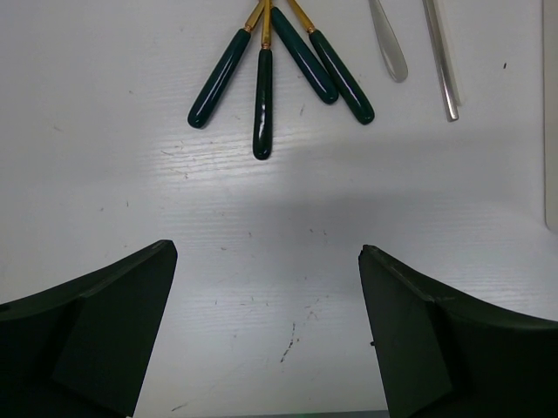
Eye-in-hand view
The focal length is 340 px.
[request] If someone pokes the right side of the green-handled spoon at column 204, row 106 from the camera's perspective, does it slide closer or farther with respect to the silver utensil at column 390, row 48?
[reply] farther
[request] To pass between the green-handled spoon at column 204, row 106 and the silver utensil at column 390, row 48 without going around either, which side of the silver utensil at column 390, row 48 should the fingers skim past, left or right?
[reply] left
